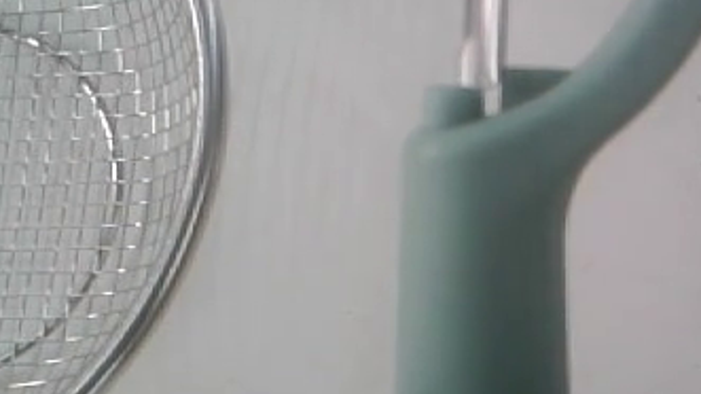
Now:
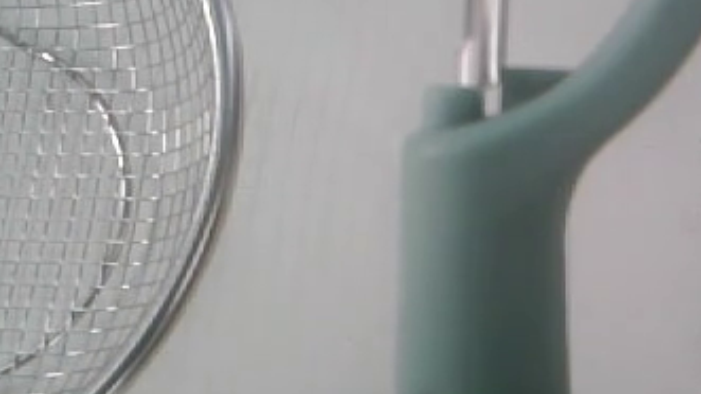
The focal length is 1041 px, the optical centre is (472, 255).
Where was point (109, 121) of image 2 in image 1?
[97, 105]
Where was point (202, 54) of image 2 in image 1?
[186, 31]
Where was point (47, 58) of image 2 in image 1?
[32, 43]
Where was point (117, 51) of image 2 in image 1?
[102, 33]
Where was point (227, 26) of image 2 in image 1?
[208, 1]
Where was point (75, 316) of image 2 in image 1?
[72, 302]
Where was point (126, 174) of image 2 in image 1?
[116, 157]
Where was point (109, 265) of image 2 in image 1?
[104, 250]
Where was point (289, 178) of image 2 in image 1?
[281, 155]
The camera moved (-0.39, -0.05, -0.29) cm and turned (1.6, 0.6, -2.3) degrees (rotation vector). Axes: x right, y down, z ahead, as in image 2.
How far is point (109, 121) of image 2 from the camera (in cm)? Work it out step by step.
Match in image 1: (97, 105)
Lens distortion: small
With the camera's turn undone = (97, 105) rotated by (-1.6, -0.6, 2.3) degrees = (92, 119)
Shift in x = 92 - 109 = -17 px
Pixels from centre = 92 - 472 = -380 px
Depth = (focal length * move right - pixels from centre * move ahead) / shift = (1041 * (-0.39) - (-380) * (-0.29)) / (-17) = (-405.99 - 110.2) / (-17) = -516.19 / (-17) = 30.4 cm
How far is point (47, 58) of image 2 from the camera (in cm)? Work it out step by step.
Match in image 1: (32, 43)
Lens distortion: small
With the camera's turn undone = (32, 43) rotated by (-1.6, -0.6, 2.3) degrees = (30, 55)
Shift in x = 30 - 47 = -17 px
Pixels from centre = 30 - 472 = -442 px
Depth = (focal length * move right - pixels from centre * move ahead) / shift = (1041 * (-0.39) - (-442) * (-0.29)) / (-17) = (-405.99 - 128.18) / (-17) = -534.17 / (-17) = 31.4 cm
